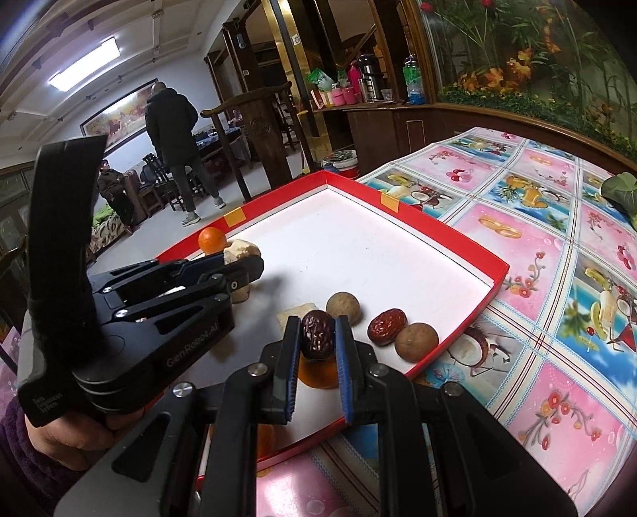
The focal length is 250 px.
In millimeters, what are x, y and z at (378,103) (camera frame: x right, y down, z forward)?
(393, -994, 1269)

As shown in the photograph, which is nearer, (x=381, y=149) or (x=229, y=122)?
(x=381, y=149)

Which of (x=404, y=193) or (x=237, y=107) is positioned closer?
(x=404, y=193)

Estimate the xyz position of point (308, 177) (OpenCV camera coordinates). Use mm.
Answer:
(-9, -111, 308)

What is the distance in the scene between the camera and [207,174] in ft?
8.044

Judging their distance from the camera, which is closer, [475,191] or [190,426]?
[190,426]

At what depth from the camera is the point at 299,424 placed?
0.117 m

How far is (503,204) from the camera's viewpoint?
9.04 inches

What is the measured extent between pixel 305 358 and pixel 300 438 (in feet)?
0.168

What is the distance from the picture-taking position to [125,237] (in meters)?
3.029

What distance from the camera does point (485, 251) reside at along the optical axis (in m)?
0.149

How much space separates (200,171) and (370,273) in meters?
2.761

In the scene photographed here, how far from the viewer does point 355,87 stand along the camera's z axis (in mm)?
1469

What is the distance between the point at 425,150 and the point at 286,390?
44.1 cm

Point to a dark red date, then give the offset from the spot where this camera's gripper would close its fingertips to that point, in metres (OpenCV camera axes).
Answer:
(316, 335), offset (-0.001, -0.002, -0.017)

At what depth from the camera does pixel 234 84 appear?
331.7 cm

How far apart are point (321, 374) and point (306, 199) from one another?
0.241 metres

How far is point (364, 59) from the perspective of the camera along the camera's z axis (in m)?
1.271
